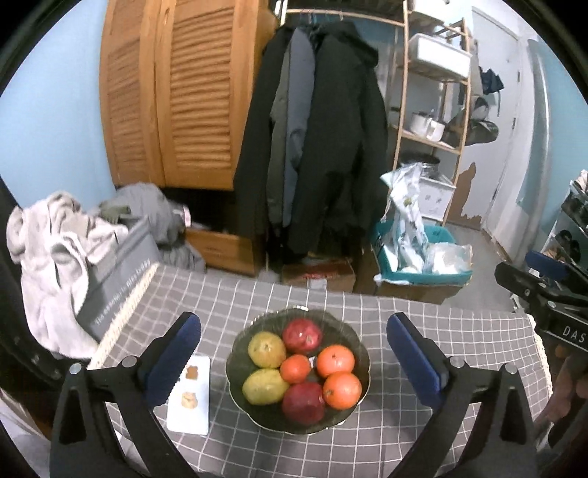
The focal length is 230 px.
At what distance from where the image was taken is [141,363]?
63 millimetres

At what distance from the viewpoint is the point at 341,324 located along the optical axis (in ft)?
1.32

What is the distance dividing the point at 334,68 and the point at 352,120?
0.16 m

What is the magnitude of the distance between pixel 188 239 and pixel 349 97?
0.85 metres

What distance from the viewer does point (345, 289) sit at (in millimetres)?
866

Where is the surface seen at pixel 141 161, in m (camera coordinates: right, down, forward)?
(-0.635, -0.366, 0.744)

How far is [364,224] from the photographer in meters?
0.71

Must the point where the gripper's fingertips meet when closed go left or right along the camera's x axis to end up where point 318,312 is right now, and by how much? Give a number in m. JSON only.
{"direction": "right", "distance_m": 0.049}

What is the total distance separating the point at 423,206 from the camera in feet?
2.62

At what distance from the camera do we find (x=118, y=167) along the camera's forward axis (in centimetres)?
77.8

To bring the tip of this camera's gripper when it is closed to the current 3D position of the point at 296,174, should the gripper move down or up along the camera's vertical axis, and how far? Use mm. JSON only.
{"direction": "up", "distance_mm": 240}

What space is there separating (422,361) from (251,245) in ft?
2.83

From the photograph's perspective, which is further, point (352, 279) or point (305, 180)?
point (352, 279)

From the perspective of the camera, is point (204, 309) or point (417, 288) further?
point (417, 288)

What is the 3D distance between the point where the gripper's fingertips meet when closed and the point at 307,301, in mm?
363

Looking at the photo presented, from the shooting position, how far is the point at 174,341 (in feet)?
0.27

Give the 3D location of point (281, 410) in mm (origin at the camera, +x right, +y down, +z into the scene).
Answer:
(-17, 254, 287)

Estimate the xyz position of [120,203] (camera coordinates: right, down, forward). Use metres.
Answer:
(-0.611, -0.157, 0.621)

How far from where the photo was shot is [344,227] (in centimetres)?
75.1

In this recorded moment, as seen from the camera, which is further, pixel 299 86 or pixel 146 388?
pixel 299 86

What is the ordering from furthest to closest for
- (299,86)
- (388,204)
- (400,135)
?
1. (400,135)
2. (388,204)
3. (299,86)

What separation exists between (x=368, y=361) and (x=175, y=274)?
1.541 feet

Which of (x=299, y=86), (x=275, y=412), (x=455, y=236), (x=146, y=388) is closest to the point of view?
(x=146, y=388)

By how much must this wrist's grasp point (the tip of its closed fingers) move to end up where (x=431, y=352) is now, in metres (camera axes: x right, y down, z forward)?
(0.055, 0.006, -0.060)

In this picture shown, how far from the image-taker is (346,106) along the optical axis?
511 millimetres

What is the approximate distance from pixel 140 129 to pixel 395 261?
107.7 cm

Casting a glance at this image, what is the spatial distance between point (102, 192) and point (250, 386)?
111.1 centimetres
